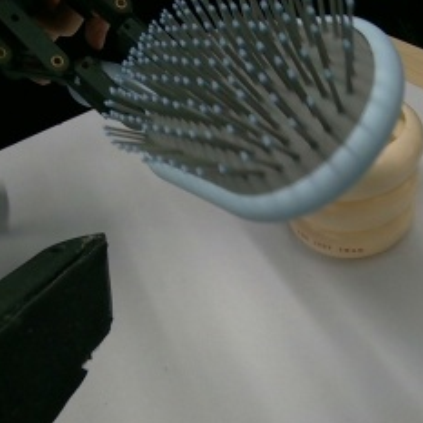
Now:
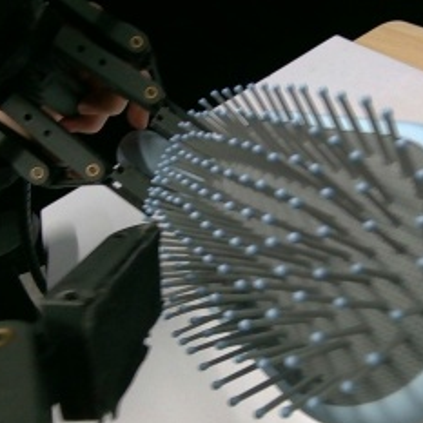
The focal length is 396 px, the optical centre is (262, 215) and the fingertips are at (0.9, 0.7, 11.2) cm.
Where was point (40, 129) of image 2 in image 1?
[8, 12]
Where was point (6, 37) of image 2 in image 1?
out of view
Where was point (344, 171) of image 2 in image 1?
[306, 42]
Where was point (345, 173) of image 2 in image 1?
[307, 43]
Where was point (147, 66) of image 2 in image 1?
out of view
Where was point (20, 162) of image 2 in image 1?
out of view
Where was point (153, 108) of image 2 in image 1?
[119, 19]
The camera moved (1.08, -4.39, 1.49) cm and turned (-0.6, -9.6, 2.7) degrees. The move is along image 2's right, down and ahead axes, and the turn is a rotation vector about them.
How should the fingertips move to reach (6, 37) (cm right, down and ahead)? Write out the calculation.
Same point in image 1: out of view, so can't triangulate
Depth ≈ 15.9 cm
Right of the camera ≈ -10.4 cm
Down from the camera ≈ -7.3 cm
Offset = (right, down, depth) - fingertips = (-10.4, -7.3, 15.9) - (0.9, 0.7, 11.2) = (-11.3, -8.0, 4.7) cm
If I closed now, would that point be between the fingertips? no
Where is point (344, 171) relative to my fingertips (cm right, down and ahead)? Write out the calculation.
Same point in image 1: (306, 42)
Lens distortion: small
Corrected for the turn = (306, 42) rotated by (0.6, 9.6, -2.7) degrees = (367, 28)
Disparity in y = 28 - 171 = -143 px
Pixels from centre = 28 - 215 = -187 px
Depth = (focal length · move down - pixels from centre · move ahead) / disparity = (396 · (-4.39) - (-187) · 1.49) / (-143) = (-1738.44 - (-278.63)) / (-143) = -1459.81 / (-143) = 10.2 cm
Right of the camera = (x - centre x) · depth / focal length = (344 - 262) · 10.2 / 396 = 2.1 cm
Down from the camera = (y - centre y) · depth / focal length = (171 - 215) · 10.2 / 396 = -1.1 cm
Offset = (right, down, depth) - fingertips = (2.1, -1.1, 10.2) - (0.9, 0.7, 11.2) = (1.2, -1.8, -1.0) cm
If I closed now, would that point be between the fingertips? no
